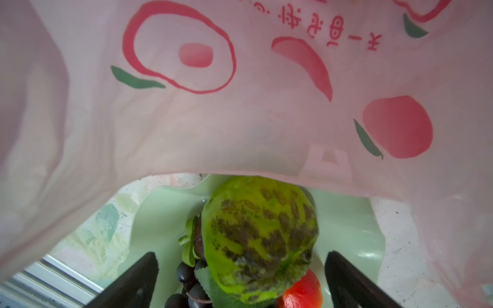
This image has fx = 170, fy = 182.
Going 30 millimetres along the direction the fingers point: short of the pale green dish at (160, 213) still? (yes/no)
Yes.
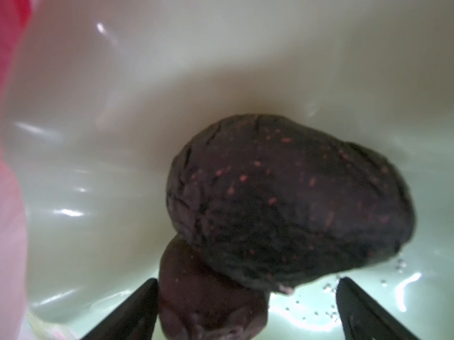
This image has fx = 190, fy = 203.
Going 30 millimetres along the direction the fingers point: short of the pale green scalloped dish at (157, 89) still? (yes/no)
No.
